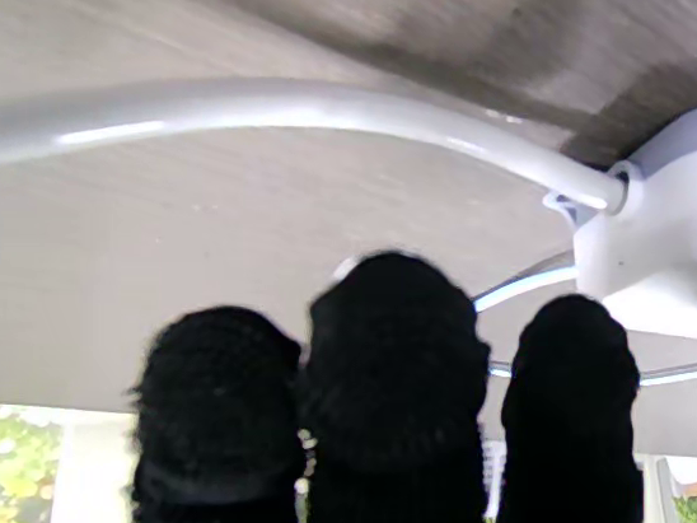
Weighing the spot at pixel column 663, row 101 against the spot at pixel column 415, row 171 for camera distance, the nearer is the spot at pixel column 663, row 101.
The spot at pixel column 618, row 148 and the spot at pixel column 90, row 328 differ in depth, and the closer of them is the spot at pixel column 618, row 148.
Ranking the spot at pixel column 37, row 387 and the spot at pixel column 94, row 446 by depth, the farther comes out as the spot at pixel column 94, row 446.
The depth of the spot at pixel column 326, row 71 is 11.3 cm.
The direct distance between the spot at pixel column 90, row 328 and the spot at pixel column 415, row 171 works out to 17.2 cm.
